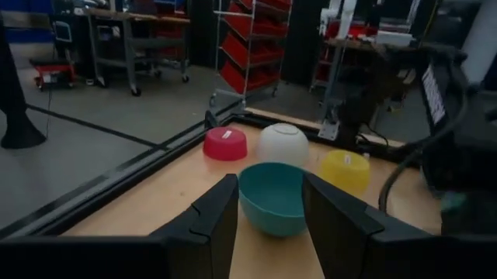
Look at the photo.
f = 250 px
In camera coordinates, the teal plastic bowl at pixel [269, 180] has a depth of 48.3 cm.
A gripper closing on the red bowl at pixel [225, 142] needs an opening of about 10.6 cm.
The 3D distance between the white label at pixel [436, 103] and the teal plastic bowl at pixel [269, 180] comes to 28.8 cm.
The yellow bowl at pixel [344, 170] appears at a camera distance of 55.5 cm.
Comparing how far the red bowl at pixel [225, 142] and the white label at pixel [436, 103] are from the camera, the nearer is the white label.
